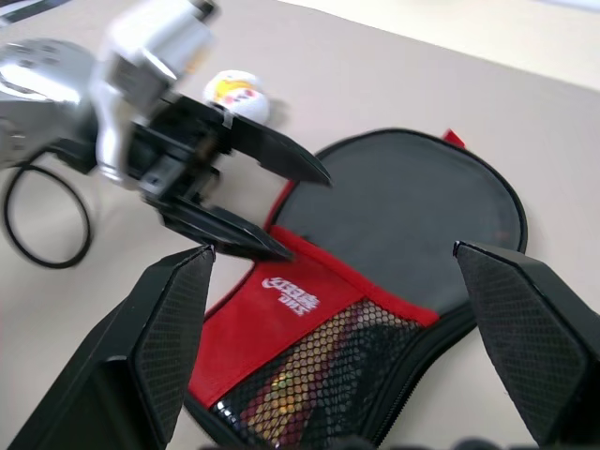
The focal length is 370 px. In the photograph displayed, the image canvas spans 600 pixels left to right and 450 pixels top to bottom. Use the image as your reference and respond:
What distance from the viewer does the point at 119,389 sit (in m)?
0.060

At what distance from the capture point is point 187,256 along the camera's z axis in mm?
89

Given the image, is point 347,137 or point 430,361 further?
point 347,137

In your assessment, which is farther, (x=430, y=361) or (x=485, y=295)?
(x=430, y=361)

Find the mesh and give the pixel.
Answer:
(309, 379)

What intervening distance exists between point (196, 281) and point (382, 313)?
15.8cm

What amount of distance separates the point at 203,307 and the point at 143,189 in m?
0.119

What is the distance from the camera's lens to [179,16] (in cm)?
17.5

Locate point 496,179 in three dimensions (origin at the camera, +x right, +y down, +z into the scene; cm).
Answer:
(15.7, -3.6, 28.7)

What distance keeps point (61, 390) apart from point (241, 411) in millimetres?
159

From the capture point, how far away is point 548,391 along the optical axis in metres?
0.066

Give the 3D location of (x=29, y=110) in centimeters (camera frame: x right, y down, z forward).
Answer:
(-15.2, -6.6, 21.0)

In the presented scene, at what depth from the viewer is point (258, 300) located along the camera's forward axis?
234 millimetres

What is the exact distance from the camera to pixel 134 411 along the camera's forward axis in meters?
0.063

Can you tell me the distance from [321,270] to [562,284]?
176 mm

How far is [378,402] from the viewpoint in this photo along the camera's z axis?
194 mm

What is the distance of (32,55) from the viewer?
0.214 meters

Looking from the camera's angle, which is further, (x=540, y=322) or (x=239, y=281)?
(x=239, y=281)
